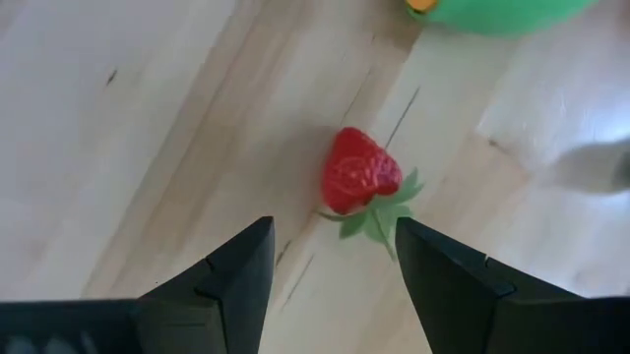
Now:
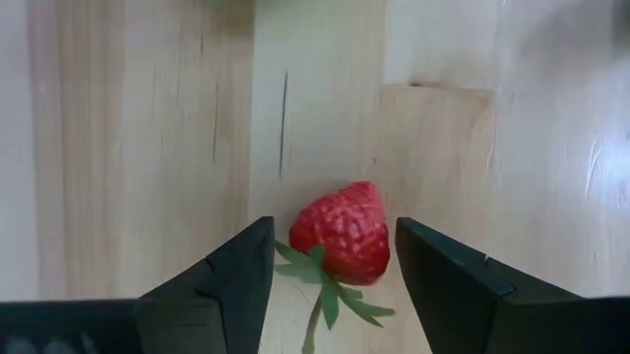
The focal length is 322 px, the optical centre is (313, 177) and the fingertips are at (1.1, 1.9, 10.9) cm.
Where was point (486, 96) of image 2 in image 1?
[529, 175]
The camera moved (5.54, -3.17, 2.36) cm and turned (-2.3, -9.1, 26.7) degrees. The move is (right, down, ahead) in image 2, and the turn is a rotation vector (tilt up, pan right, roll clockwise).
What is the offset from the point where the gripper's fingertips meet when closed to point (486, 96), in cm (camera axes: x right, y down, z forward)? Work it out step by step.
In image 1: (529, 175)
Lens distortion: small
With the camera's turn undone = (529, 175) rotated by (2.3, 9.1, -26.7) degrees = (581, 38)
Disparity in x = 581 − 486 = 95 px
Pixels from centre = 581 − 313 = 268 px
Depth = (focal length × move right − pixels from centre × move ahead) ÷ disparity = (322 × 5.54 − 268 × 2.36) ÷ 95 = (1783.88 − 632.48) ÷ 95 = 1151.4 ÷ 95 = 12.1 cm
Right of the camera = (x − centre x) × depth ÷ focal length = (486 − 313) × 12.1 ÷ 322 = 6.5 cm
Down from the camera = (y − centre y) × depth ÷ focal length = (96 − 177) × 12.1 ÷ 322 = -3.0 cm
From the fingertips = (right, down, depth) − fingertips = (6.5, -3.0, 12.1) − (1.1, 1.9, 10.9) = (5.4, -4.9, 1.2) cm
Would the fingertips close on that exact spot? no
